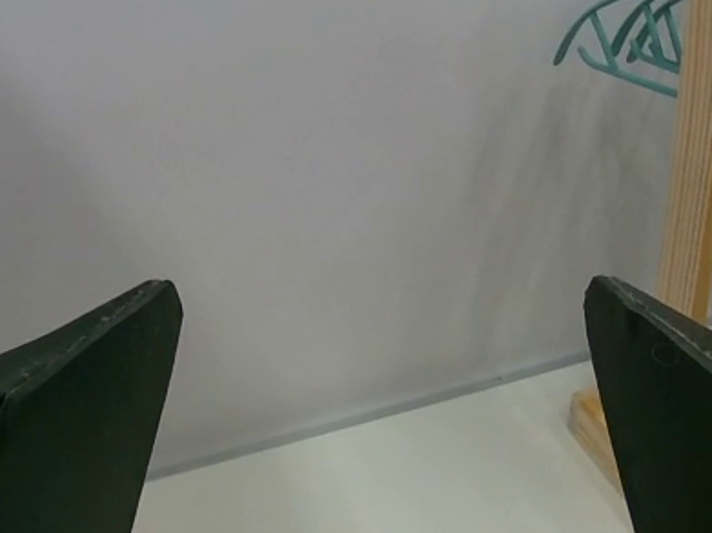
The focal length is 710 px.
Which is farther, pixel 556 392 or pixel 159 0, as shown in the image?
pixel 556 392

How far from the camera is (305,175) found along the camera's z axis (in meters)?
0.693

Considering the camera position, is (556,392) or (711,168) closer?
(711,168)

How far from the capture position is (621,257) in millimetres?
870

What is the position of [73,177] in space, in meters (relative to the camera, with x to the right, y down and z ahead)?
(-0.250, -0.080, 0.630)

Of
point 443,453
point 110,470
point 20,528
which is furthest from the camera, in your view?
point 443,453

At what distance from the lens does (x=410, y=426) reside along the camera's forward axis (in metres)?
0.824

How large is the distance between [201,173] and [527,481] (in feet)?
1.474

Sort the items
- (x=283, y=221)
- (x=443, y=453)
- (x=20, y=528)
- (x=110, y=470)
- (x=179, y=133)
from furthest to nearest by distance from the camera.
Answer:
(x=443, y=453)
(x=283, y=221)
(x=179, y=133)
(x=110, y=470)
(x=20, y=528)

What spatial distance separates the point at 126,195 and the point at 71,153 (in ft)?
0.199

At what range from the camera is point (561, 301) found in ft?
2.877

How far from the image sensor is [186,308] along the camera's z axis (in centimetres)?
72.7

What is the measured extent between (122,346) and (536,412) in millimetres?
758

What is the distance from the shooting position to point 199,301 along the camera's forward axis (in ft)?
2.388

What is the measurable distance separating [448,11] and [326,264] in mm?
283

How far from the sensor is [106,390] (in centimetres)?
11.6

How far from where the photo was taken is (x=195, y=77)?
617 mm

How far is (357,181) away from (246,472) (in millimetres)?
337

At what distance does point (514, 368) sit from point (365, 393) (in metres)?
0.196

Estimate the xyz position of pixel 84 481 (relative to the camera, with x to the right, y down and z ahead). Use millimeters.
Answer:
(-40, 32, 109)

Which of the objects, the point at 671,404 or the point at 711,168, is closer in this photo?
the point at 671,404

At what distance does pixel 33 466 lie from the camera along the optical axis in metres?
0.094

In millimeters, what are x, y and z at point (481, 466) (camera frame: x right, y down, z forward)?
(132, 209, 764)
